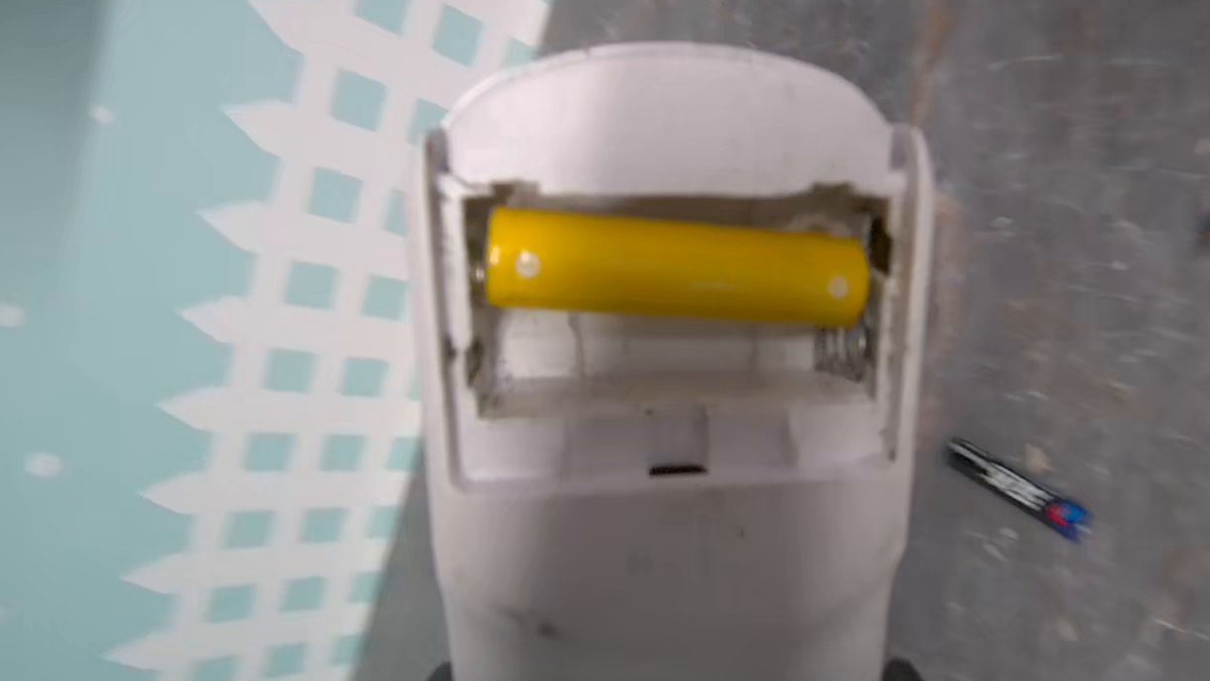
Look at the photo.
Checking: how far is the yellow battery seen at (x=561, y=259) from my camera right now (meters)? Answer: 0.070 meters, roughly.
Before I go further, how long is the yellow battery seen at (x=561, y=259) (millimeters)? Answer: It comes to about 42 millimeters.
